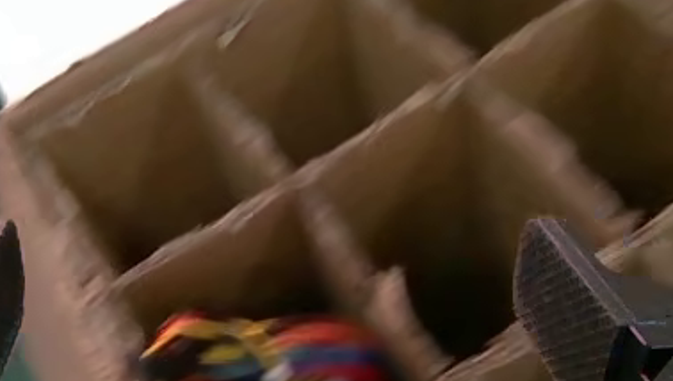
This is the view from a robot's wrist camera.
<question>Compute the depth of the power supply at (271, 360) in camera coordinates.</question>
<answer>26.2 cm</answer>
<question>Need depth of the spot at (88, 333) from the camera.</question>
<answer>26.9 cm</answer>
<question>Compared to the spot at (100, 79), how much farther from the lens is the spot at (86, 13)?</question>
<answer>43.6 cm</answer>
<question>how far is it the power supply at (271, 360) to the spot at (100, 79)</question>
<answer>15.9 cm</answer>
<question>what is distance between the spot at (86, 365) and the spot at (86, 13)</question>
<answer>58.9 cm</answer>
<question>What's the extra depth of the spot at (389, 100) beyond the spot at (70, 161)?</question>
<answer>6.4 cm</answer>
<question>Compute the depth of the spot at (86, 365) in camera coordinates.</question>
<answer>27.2 cm</answer>
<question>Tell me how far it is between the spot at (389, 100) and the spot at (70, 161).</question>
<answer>16.8 cm</answer>
